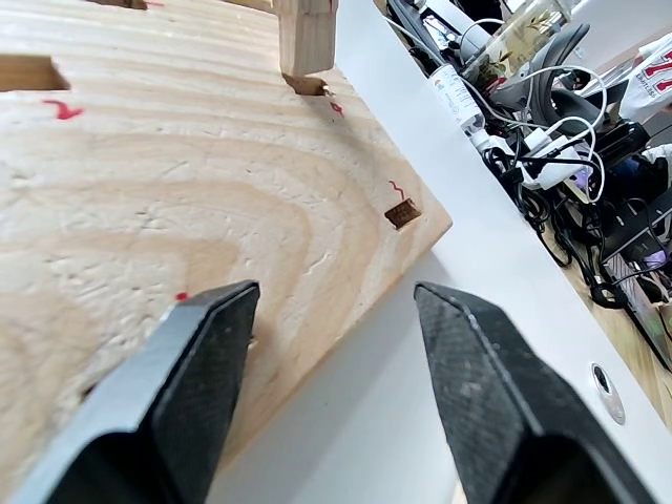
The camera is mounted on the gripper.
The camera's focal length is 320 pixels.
The surface at [130, 64] appears at a camera distance of 4.6 inches.
Of the surface at [354, 412] and the surface at [3, 131], the more remote from the camera is the surface at [354, 412].
In camera coordinates, the surface at [214, 118] has a depth of 5.0 inches.
The estimated distance from the surface at [130, 64] to the surface at [134, 97] is 0.7 inches.
In the comparison between the surface at [564, 161] and the surface at [134, 97], the closer to the camera is the surface at [134, 97].
